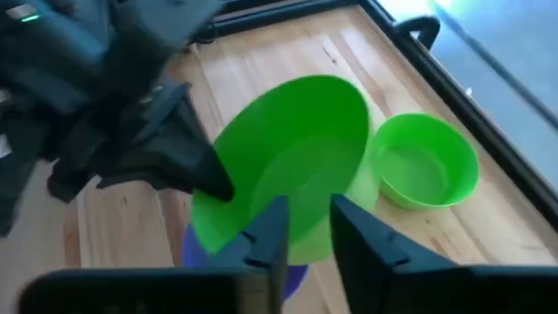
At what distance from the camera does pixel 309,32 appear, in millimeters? 481
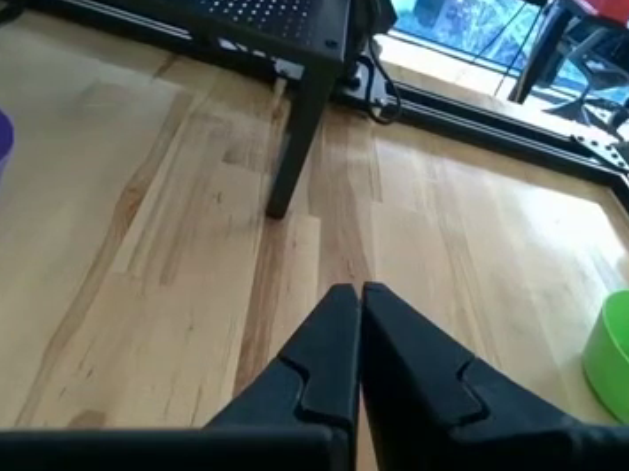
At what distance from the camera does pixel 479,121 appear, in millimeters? 706
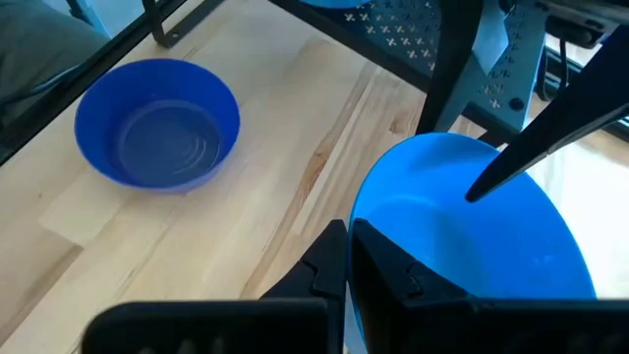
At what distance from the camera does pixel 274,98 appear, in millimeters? 328
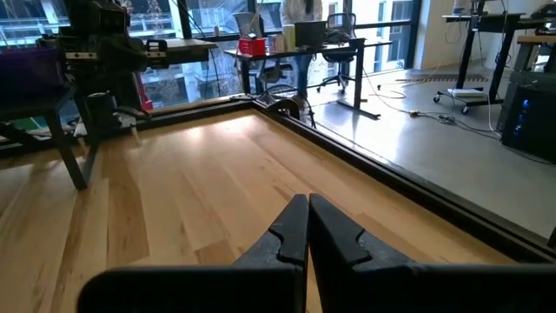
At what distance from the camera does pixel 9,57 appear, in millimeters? 417
